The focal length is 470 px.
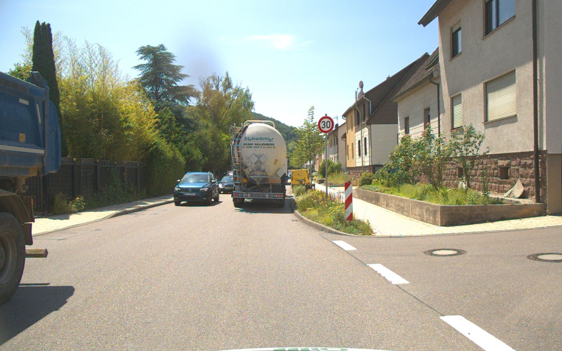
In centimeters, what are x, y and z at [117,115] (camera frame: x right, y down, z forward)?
(-807, -260, 2273)

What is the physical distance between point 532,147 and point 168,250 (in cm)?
991

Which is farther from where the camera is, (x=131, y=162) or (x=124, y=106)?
(x=131, y=162)

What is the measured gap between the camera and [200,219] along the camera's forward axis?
16713 mm

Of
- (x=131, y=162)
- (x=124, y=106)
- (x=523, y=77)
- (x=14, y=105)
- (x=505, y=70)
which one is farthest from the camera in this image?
(x=131, y=162)

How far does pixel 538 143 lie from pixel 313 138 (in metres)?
14.0

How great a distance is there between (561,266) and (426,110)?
17.0 m

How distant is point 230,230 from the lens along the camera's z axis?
1344cm

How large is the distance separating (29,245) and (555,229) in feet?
33.4

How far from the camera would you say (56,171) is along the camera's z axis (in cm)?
694

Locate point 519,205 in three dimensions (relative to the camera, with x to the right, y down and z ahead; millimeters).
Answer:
(6092, 819, 12322)

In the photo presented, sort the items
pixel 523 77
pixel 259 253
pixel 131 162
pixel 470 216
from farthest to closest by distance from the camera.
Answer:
1. pixel 131 162
2. pixel 523 77
3. pixel 470 216
4. pixel 259 253

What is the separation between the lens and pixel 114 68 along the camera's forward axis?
840 inches

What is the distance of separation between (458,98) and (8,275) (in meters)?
17.0

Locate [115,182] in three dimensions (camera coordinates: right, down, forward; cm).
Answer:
(-808, 47, 2245)

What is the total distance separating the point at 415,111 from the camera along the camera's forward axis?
81.5 ft

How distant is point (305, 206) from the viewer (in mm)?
18375

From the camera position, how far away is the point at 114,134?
22696mm

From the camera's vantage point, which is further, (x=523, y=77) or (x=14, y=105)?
(x=523, y=77)

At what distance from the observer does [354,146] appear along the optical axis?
1883 inches

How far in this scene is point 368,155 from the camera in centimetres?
3910

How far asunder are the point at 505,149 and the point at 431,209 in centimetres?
342

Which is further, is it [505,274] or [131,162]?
[131,162]
